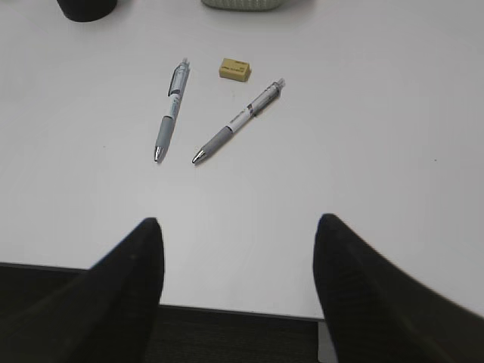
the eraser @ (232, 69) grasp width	2.3 cm
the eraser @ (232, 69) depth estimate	43.4 cm
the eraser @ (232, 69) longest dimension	3.5 cm
